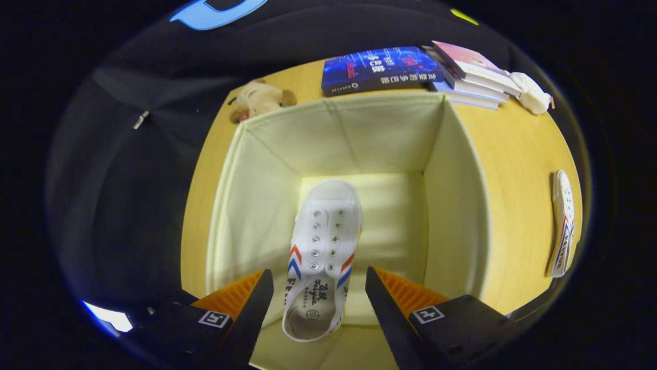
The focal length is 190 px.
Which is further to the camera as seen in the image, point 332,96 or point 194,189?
point 194,189

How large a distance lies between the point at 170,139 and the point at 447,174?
1.005 meters

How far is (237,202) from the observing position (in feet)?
0.491

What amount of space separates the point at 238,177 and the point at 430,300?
0.180m

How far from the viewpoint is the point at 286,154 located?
0.223 meters

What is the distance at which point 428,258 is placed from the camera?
0.663ft

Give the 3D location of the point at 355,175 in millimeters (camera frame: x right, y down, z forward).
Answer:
(41, -16, 284)

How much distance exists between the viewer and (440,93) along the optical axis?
110 millimetres

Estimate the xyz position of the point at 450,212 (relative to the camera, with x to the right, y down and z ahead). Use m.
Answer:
(0.111, 0.026, 0.142)

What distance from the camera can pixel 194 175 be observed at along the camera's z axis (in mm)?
464

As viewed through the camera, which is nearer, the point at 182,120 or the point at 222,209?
the point at 222,209

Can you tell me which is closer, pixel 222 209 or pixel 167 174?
pixel 222 209

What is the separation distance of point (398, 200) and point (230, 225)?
0.215 metres

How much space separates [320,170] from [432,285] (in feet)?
0.755

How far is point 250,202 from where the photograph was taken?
0.553 ft

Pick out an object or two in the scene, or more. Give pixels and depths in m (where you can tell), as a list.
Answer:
- open cream storage box [458, 203]: 0.123 m
- blue book [378, 68]: 0.312 m
- wooden table [514, 174]
- small plush toy [258, 99]: 0.379 m

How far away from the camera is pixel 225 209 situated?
5.31 inches

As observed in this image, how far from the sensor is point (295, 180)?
10.79 inches
